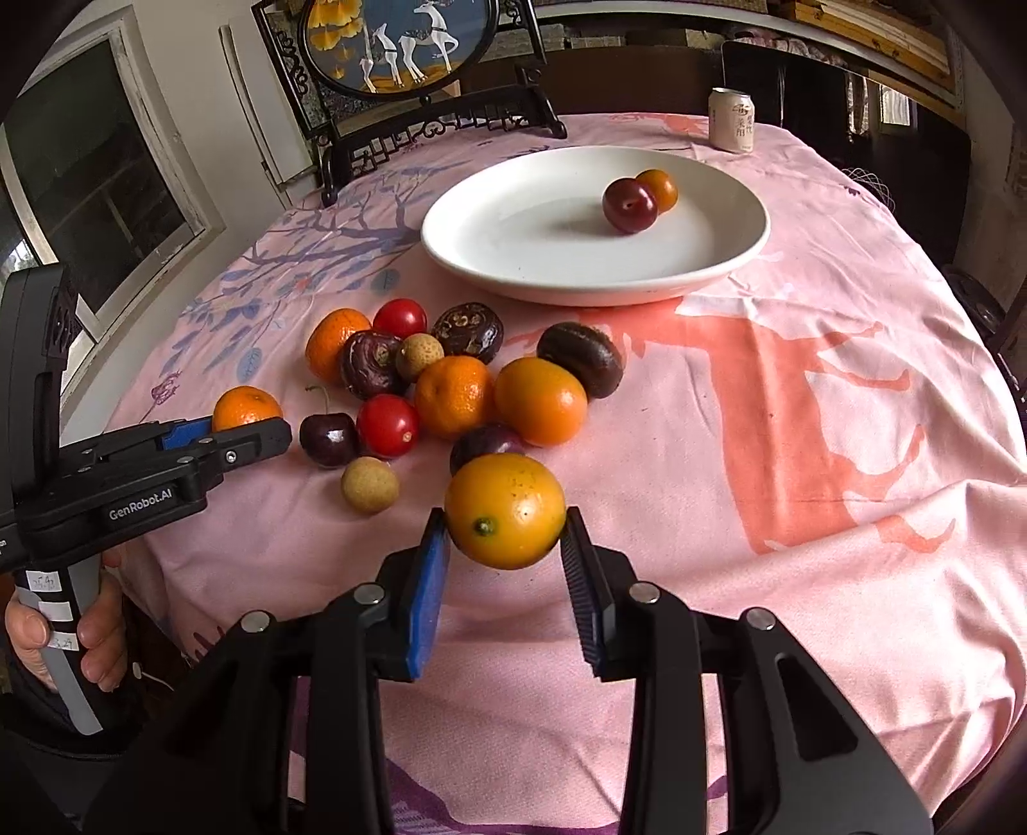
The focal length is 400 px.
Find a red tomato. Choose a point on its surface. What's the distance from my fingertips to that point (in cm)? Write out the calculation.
Where the fingertips would meet: at (511, 528), depth: about 12.9 cm
Red tomato: at (386, 421), depth: about 16.9 cm
Ahead = object depth - fingertip depth = 16.9 - 12.9 = 4.0 cm
Right of the fingertips: about -5.4 cm
Down from the fingertips: about -3.5 cm
Total distance = sqrt(ahead^2 + right^2 + down^2) = sqrt(4.0^2 + (-5.4)^2 + (-3.5)^2) = 7.6 cm
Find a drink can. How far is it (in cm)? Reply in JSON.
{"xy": [739, 117], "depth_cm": 32.5}
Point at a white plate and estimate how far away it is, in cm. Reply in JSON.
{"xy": [526, 230], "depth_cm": 27.9}
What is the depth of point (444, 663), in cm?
11.4
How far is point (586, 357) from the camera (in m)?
0.156
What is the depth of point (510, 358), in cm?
21.0
